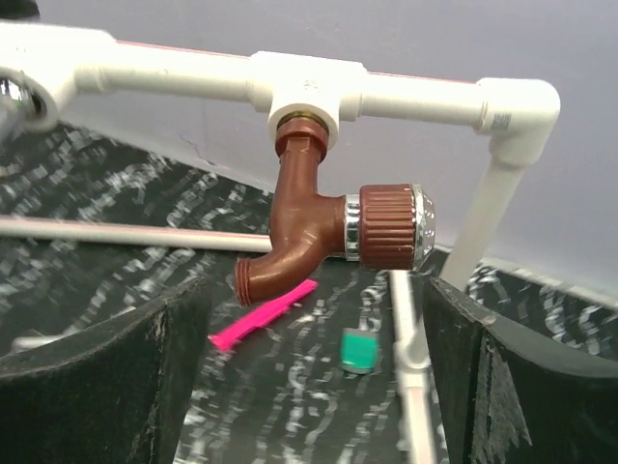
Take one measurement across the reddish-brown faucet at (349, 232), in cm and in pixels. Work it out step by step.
Physical size: about 7.0 cm
Endpoints: (271, 208), (425, 256)
Apparent size = sqrt((425 - 271)^2 + (256 - 208)^2) = 161 px
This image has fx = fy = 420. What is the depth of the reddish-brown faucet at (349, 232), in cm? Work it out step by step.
Depth = focal length * physical size / apparent size = 420 * 7.0 / 161 = 18.3 cm
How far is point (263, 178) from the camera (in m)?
0.74
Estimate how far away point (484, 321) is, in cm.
9.9
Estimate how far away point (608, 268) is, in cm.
64.8
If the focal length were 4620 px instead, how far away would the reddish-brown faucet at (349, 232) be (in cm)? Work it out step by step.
Depth = focal length * physical size / apparent size = 4620 * 7.0 / 161 = 200.9 cm
